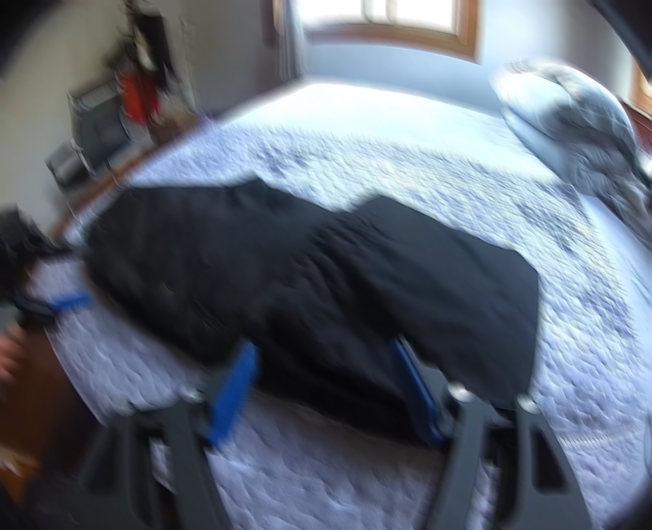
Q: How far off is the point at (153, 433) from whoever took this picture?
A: 2.1 inches
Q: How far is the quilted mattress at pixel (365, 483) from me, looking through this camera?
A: 5.7 inches
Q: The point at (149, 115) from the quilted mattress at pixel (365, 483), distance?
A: 92.8 inches
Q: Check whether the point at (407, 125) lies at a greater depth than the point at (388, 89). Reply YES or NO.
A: NO
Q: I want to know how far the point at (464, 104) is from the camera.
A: 55.5 inches
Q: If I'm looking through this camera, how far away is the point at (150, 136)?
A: 61.4 inches
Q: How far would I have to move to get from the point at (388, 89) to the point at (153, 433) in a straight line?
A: 60.7 inches
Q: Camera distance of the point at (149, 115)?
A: 54.9 inches
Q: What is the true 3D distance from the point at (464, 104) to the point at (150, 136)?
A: 99.0 inches
